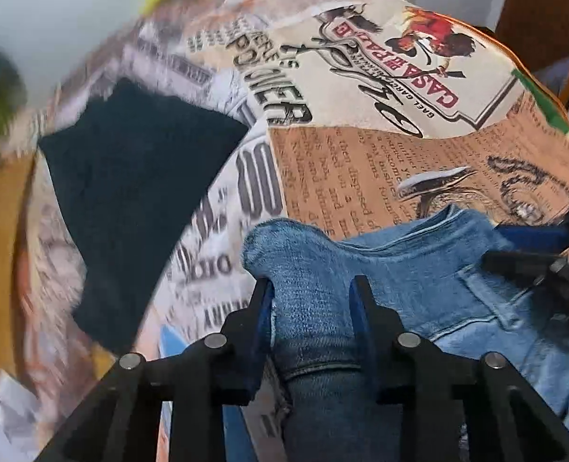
Point column 227, row 58 — depth (cm)?
40.9
Estimate how far from the lens point column 168, row 354 is. Answer in cm.
16.0
Give the depth of point column 520, row 129 relative to the camera. Answer in cm.
28.0
Estimate the camera's range to point column 420, row 243. Answer in cm.
15.4
What is the distance between the camera and point column 466, row 77 (cm)?
32.7
Would you say point column 520, row 276 is behind point column 185, row 364, depth-wise, from the camera's view? Yes or no?
Yes.
